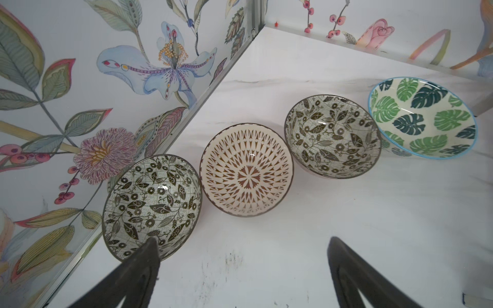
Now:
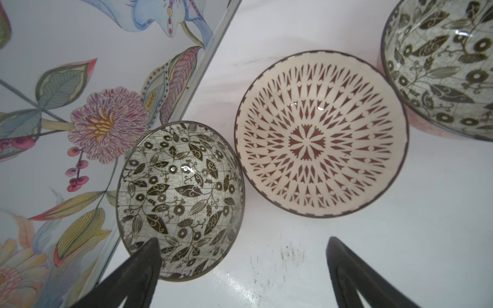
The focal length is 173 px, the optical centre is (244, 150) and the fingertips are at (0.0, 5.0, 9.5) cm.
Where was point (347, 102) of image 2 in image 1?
[271, 153]
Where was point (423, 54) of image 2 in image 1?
[315, 132]
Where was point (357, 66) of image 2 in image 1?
[272, 134]
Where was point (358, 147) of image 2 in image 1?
[276, 180]
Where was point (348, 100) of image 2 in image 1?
[272, 152]
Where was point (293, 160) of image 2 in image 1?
[239, 188]
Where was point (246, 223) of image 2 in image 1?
[196, 235]
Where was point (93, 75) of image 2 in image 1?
[106, 118]
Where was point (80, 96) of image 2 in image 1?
[93, 130]
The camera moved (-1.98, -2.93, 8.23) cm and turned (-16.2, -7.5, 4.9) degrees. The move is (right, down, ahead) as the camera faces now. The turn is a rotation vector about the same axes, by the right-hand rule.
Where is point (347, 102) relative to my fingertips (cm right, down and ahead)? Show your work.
Same point in image 1: (271, 153)
Lens distortion: small
With the camera's turn undone = (271, 153) rotated by (16.2, 7.5, -4.9) degrees = (294, 99)
Shift in x = 294 - 347 = -53 px
Pixels from centre = 294 - 244 = 50 px
Depth = (focal length * move right - pixels from centre * move ahead) / shift = (173 * (-1.98) - 50 * 8.23) / (-53) = (-342.54 - 411.5) / (-53) = -754.04 / (-53) = 14.2 cm
Right of the camera: about 8.5 cm
Down from the camera: about -3.7 cm
Offset = (right, down, depth) - fingertips = (8.5, -3.7, 14.2) - (0.0, 5.0, 9.5) = (8.5, -8.7, 4.7) cm
If I closed now, would that point be between the fingertips? no
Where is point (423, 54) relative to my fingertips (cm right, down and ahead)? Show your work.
Same point in image 1: (315, 132)
Lens distortion: small
With the camera's turn undone = (315, 132) rotated by (16.2, 7.5, -4.9) degrees = (346, 68)
Shift in x = 346 - 423 = -77 px
Pixels from centre = 346 - 244 = 102 px
Depth = (focal length * move right - pixels from centre * move ahead) / shift = (173 * (-1.98) - 102 * 8.23) / (-77) = (-342.54 - 839.46) / (-77) = -1182 / (-77) = 15.4 cm
Right of the camera: about 16.0 cm
Down from the camera: about -8.1 cm
Offset = (right, down, depth) - fingertips = (16.0, -8.1, 15.4) - (0.0, 5.0, 9.5) = (16.0, -13.1, 5.9) cm
If I closed now, would that point be between the fingertips? no
